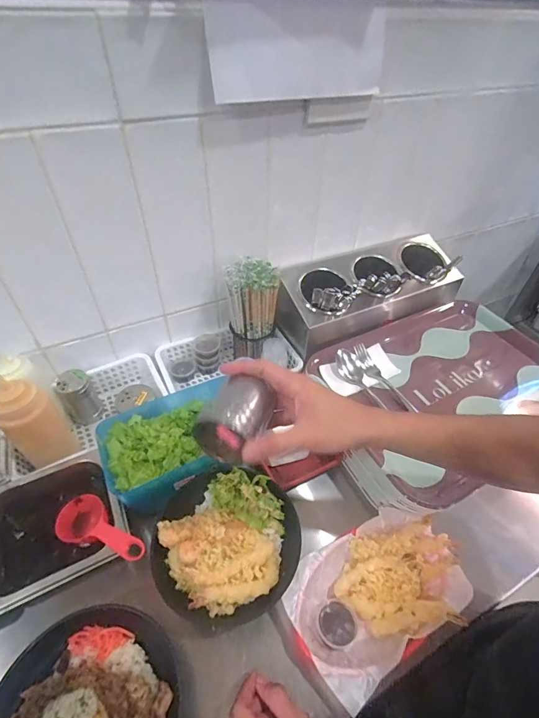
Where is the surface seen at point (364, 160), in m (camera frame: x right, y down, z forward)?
(0.182, -0.379, 0.696)

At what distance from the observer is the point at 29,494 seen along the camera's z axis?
53.9cm

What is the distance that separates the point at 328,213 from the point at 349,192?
0.192 feet

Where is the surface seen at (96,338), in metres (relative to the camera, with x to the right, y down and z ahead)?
(-0.304, -0.037, 0.654)

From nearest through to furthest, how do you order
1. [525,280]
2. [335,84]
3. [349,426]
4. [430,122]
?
[349,426] → [335,84] → [430,122] → [525,280]

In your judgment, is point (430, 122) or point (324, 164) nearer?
point (324, 164)

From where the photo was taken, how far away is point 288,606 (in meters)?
0.444

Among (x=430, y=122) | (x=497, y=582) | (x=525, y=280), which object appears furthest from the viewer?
(x=525, y=280)

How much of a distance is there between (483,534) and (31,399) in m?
0.670

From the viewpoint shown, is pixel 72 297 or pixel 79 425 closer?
pixel 72 297

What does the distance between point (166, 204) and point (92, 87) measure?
0.511ft

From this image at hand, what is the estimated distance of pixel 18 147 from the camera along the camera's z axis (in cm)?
42.3

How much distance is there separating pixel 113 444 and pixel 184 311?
0.268m

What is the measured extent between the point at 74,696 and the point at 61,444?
312 millimetres

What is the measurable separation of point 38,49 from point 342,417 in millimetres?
500

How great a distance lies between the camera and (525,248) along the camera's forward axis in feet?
3.607

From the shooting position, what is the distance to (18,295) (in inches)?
21.43

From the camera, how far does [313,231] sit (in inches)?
29.04

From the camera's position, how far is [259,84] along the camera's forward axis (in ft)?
2.225

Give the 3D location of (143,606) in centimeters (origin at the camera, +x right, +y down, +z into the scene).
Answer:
(-16.1, 31.5, 47.7)

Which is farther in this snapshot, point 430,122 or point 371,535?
point 430,122

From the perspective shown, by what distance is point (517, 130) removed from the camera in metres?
0.824

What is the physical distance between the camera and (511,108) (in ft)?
2.482
